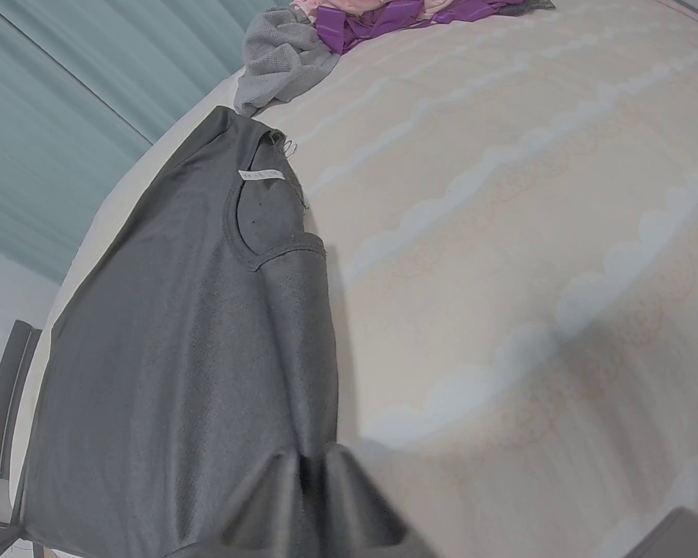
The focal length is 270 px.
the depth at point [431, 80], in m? It's 0.20 m away.
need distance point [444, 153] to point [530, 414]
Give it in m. That's roughly 0.14 m.
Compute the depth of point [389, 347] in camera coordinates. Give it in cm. Around 11 cm.
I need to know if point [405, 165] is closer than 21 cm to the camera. yes
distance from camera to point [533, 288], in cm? Roughly 9 cm.
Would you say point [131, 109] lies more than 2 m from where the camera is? no
